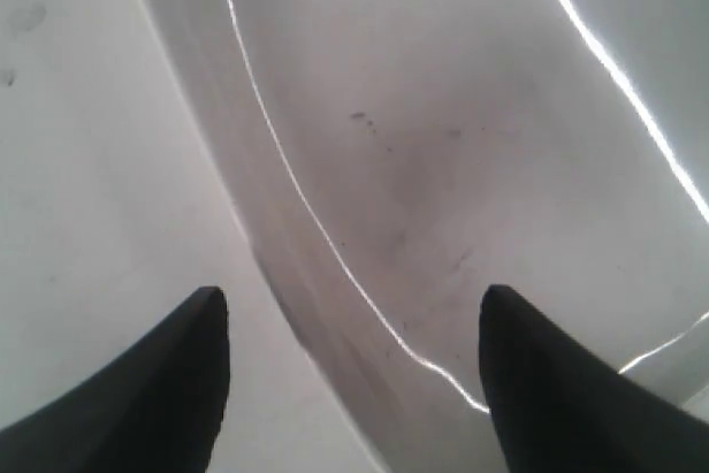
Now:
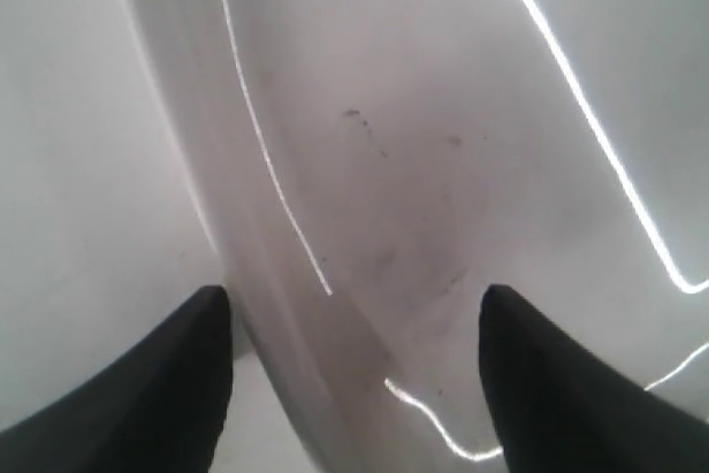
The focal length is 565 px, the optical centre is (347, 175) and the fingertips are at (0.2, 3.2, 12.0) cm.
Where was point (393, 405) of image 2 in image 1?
[414, 369]
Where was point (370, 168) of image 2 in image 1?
[377, 162]
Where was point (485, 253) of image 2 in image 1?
[490, 231]
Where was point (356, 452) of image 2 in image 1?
[384, 413]
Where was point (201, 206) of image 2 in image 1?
[230, 201]
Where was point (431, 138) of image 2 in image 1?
[433, 132]
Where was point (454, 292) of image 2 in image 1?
[464, 268]
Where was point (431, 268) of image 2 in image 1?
[439, 248]
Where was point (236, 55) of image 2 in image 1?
[248, 64]
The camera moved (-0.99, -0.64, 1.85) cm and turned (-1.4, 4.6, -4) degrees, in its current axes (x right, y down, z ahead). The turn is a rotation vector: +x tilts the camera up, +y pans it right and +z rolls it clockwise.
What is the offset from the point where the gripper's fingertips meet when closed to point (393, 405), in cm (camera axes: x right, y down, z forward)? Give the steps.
Match in image 1: (414, 369)
Lens distortion: small
Corrected for the turn = (414, 369) rotated by (1.4, -4.6, 4) degrees = (355, 355)
Parallax in y = 355 − 405 = -50 px
Pixels from centre = 355 − 175 = 180 px
Depth = (focal length × move down − pixels from centre × move ahead) ÷ parallax = (565 × (-0.64) − 180 × 1.85) ÷ (-50) = (-361.6 − 333) ÷ (-50) = -694.6 ÷ (-50) = 13.9 cm
Right of the camera = (x − centre x) × depth ÷ focal length = (393 − 347) × 13.9 ÷ 565 = 1.1 cm
Down from the camera = (y − centre y) × depth ÷ focal length = (405 − 175) × 13.9 ÷ 565 = 5.7 cm
From the fingertips = (right, down, depth) − fingertips = (1.1, 5.7, 13.9) − (0.2, 3.2, 12.0) = (0.9, 2.5, 1.9) cm
Is that point where the fingertips would close? no
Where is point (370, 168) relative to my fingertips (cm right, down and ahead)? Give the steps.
Match in image 1: (377, 162)
Lens distortion: small
Corrected for the turn = (377, 162) rotated by (1.4, -4.6, 4) degrees = (333, 149)
Parallax in x = 333 − 370 = -37 px
Pixels from centre = 333 − 347 = -14 px
Depth = (focal length × move right − pixels from centre × move ahead) ÷ parallax = (565 × (-0.99) − (-14) × 1.85) ÷ (-37) = (-559.35 − (-25.9)) ÷ (-37) = -533.45 ÷ (-37) = 14.4 cm
Right of the camera = (x − centre x) × depth ÷ focal length = (370 − 347) × 14.4 ÷ 565 = 0.6 cm
Down from the camera = (y − centre y) × depth ÷ focal length = (168 − 175) × 14.4 ÷ 565 = -0.2 cm
From the fingertips = (right, down, depth) − fingertips = (0.6, -0.2, 14.4) − (0.2, 3.2, 12.0) = (0.4, -3.4, 2.4) cm
Is that point where the fingertips would close? no
